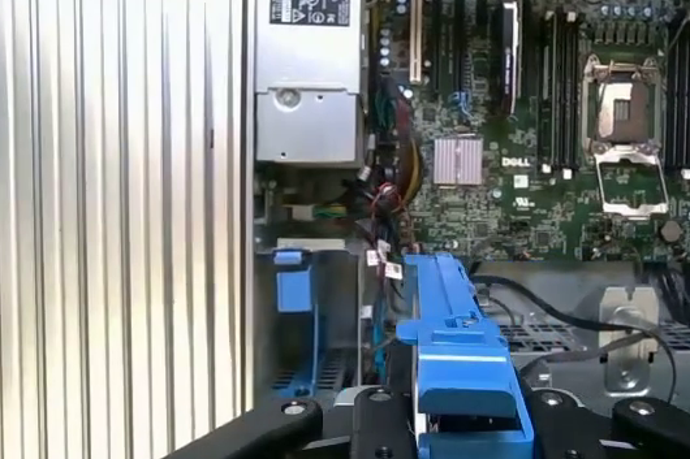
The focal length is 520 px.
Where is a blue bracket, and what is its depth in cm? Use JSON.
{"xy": [468, 379], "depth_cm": 9.9}
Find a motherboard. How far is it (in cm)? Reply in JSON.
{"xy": [560, 102], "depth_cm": 48.5}
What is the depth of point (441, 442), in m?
0.09
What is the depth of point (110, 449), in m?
0.48
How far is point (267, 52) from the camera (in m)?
0.33
